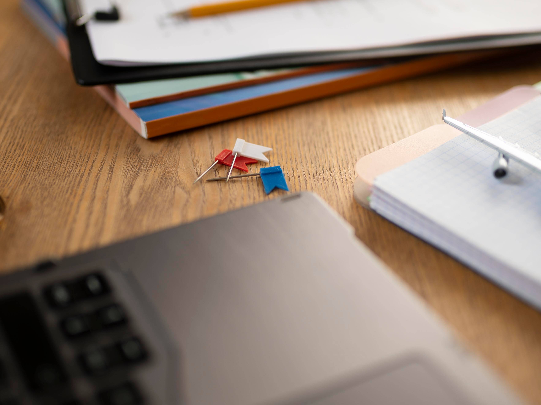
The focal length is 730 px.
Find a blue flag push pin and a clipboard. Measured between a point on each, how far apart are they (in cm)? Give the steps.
Blue flag push pin: at (265, 175), depth ≈ 33.1 cm
Clipboard: at (258, 63), depth ≈ 38.7 cm
Difference across the image ≈ 6.1 cm
Depth difference = 38.7 - 33.1 = 5.6 cm
Distance = √(difference across the image² + depth difference²) = √(6.1² + 5.6²) = 8.3 cm
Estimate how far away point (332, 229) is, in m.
0.292
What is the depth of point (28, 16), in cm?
47.1
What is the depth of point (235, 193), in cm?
32.4
